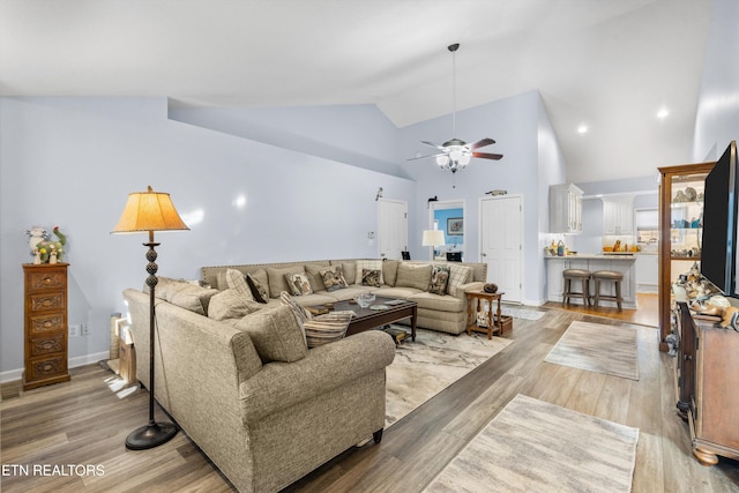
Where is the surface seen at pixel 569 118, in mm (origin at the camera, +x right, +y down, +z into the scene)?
(4216, -2697, 6973)

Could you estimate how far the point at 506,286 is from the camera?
681 cm

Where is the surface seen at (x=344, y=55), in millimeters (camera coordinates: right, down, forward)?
(-280, -2152, 3742)

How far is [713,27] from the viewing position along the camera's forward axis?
3.86m

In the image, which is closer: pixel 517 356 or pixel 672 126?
pixel 517 356

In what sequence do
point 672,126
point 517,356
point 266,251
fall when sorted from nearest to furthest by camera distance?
point 517,356 < point 266,251 < point 672,126

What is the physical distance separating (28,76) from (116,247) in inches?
65.8

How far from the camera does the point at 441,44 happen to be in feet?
14.8

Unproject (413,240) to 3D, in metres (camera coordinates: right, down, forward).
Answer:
(1.10, -0.14, 8.20)

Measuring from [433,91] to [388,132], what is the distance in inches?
60.1

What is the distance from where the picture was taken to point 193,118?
15.0 ft

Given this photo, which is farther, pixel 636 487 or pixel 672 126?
pixel 672 126

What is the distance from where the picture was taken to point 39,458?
6.40 feet

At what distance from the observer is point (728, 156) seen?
220cm

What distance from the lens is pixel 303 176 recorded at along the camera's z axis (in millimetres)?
5578

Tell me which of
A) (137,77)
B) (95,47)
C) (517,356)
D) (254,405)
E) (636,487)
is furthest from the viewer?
(517,356)

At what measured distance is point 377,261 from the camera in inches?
229

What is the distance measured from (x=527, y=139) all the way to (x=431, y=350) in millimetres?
4852

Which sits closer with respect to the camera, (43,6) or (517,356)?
(43,6)

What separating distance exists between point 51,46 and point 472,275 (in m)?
4.82

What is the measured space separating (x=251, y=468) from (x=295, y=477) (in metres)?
0.28

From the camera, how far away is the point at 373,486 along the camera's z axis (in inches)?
67.1

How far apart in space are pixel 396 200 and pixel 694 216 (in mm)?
5021
